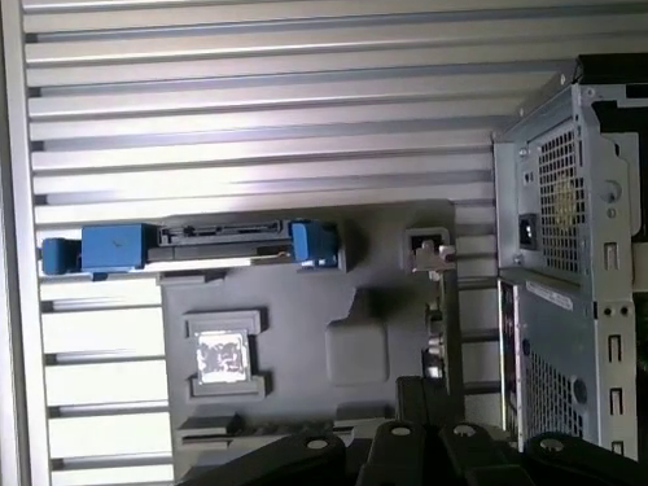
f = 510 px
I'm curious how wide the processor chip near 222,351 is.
roughly 37 millimeters

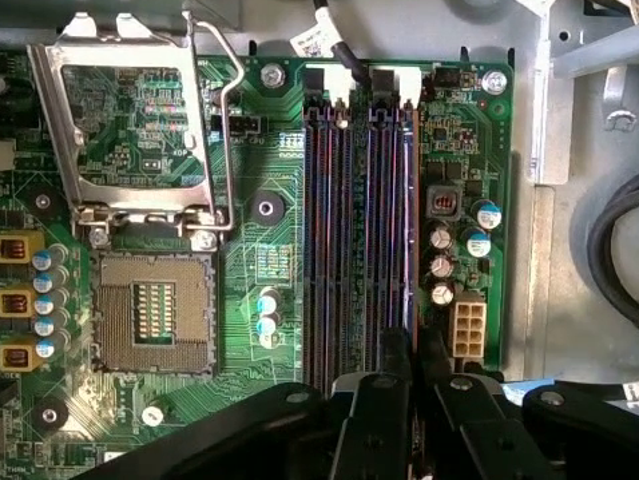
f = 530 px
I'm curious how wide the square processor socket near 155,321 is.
roughly 40 millimeters

